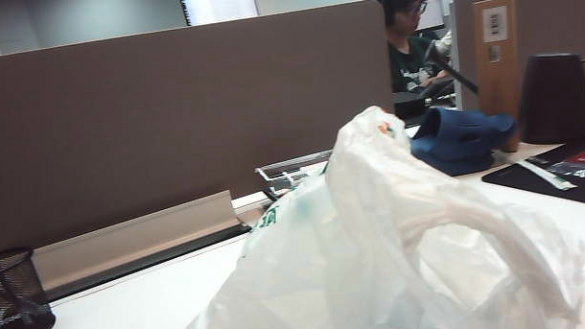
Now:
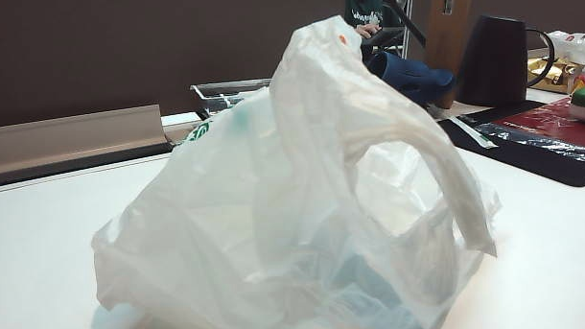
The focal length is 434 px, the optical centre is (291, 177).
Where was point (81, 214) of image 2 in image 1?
[168, 306]
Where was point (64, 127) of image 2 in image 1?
[148, 223]
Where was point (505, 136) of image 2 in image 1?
[583, 174]
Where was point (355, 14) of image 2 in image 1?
[405, 73]
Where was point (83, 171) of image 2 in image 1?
[167, 262]
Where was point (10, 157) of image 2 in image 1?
[103, 257]
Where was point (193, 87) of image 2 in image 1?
[257, 170]
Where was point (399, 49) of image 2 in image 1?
[453, 97]
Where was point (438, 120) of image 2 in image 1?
[506, 166]
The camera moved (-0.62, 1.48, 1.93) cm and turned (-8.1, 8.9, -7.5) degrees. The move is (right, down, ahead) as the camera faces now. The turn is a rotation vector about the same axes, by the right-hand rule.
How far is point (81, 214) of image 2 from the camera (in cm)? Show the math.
Same point in image 1: (168, 306)
Lens distortion: small
Corrected for the turn = (168, 306) rotated by (8.1, -8.9, 7.5) degrees = (84, 225)
Shift in y = 225 - 214 = 11 px
Pixels from centre = 225 - 177 = 48 px
Depth = (focal length × move down - pixels from centre × move ahead) / shift = (434 × 1.48 - 48 × 1.93) / 11 = (642.32 - 92.64) / 11 = 549.68 / 11 = 50.0 cm
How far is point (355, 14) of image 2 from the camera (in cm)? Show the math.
Same point in image 1: (405, 73)
Lens distortion: small
Corrected for the turn = (405, 73) rotated by (8.1, -8.9, 7.5) degrees = (355, 22)
Shift in y = 22 - 14 = 8 px, too small to triangulate
Depth by eye ≈ 220.9 cm
